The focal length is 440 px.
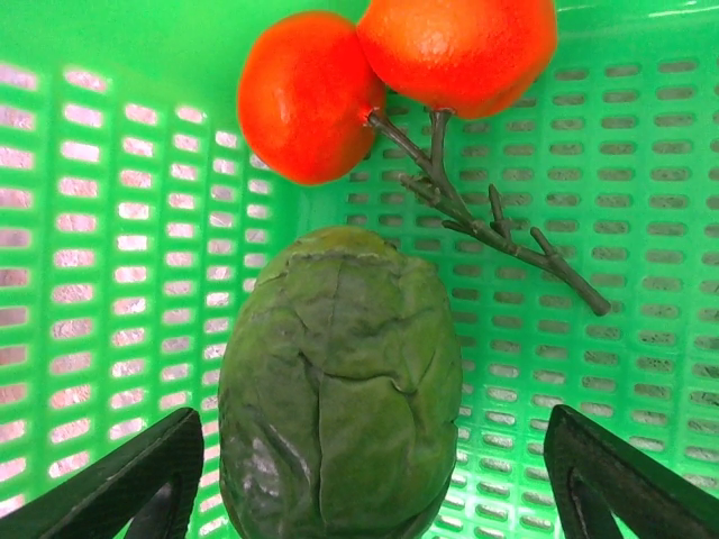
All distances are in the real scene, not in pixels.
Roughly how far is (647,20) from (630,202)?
0.044 meters

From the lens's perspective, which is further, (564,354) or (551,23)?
(564,354)

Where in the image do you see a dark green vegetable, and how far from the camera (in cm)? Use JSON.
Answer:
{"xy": [337, 393], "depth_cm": 8.2}

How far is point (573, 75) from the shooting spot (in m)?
0.112

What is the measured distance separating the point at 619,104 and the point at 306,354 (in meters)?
0.097

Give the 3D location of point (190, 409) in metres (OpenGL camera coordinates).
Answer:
(-0.036, -0.029, -0.091)

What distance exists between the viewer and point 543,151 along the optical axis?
0.115 meters

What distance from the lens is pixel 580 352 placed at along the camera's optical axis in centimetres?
11.4

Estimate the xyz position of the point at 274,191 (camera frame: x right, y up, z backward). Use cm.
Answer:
(-2.9, 2.6, -14.3)

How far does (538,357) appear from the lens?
0.118 meters

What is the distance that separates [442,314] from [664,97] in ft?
0.249

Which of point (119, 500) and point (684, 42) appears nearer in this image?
point (119, 500)

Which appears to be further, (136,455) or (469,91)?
(469,91)

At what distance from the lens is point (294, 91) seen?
107 mm

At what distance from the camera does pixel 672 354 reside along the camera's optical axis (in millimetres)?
107

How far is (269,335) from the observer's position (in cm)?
9.0

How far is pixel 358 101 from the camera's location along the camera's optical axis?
0.367 feet

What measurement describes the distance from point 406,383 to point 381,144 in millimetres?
76
